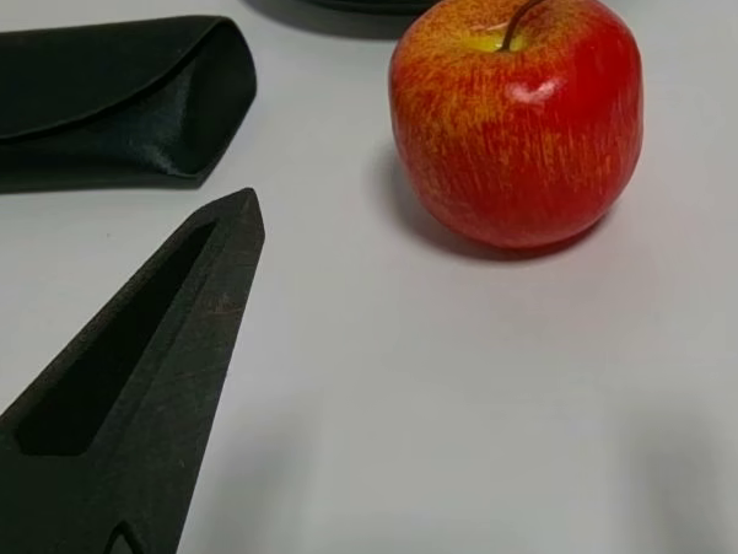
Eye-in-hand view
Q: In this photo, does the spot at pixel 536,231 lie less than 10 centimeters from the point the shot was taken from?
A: No.
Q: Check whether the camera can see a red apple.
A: Yes.
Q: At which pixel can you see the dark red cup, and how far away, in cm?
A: There isn't a dark red cup in this view.
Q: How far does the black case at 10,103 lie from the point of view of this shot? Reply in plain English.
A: 32.1 centimeters.
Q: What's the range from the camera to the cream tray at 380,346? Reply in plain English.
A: This image doesn't seem to have a cream tray in it.
